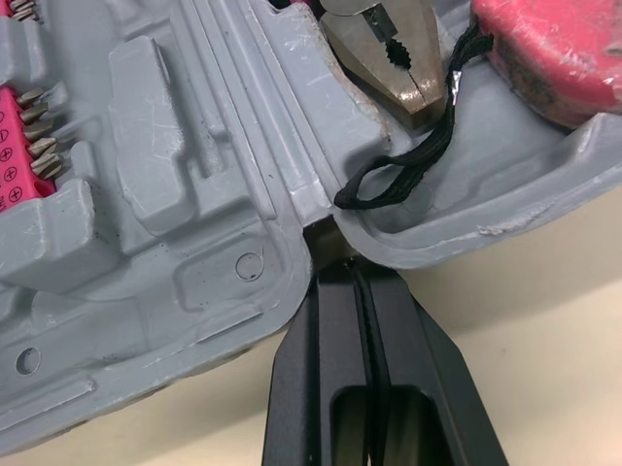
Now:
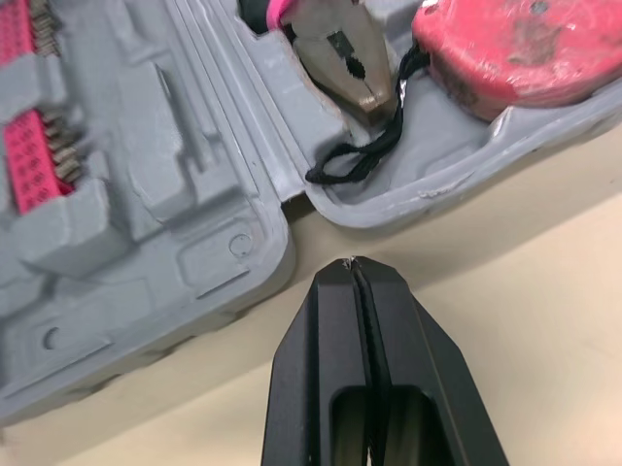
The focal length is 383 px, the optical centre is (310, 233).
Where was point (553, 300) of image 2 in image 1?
out of view
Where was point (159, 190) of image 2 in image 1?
[155, 199]
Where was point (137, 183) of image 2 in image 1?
[128, 189]
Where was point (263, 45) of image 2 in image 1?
[284, 20]
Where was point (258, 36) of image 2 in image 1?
[276, 8]
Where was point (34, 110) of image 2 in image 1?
[7, 87]
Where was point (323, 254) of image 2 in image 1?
hidden
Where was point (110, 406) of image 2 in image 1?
[91, 448]
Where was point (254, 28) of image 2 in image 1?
[272, 1]
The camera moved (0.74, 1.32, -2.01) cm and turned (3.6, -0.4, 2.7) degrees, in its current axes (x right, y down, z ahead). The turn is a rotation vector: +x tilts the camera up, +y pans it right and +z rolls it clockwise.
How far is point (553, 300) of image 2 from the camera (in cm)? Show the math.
Match in image 1: out of view, so can't triangulate
Estimated depth ≈ 9.9 cm
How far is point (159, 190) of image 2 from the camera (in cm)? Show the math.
Match in image 1: (155, 199)
Lens distortion: small
Corrected for the turn = (155, 199) rotated by (-3.6, 0.4, -2.7) degrees = (158, 230)
Disparity in y = 230 - 190 = 40 px
Pixels from centre = 230 - 233 = -3 px
Depth = (focal length × move down - pixels from centre × move ahead) / disparity = (383 × 1.32 - (-3) × (-2.01)) / 40 = (505.56 - 6.03) / 40 = 499.53 / 40 = 12.5 cm
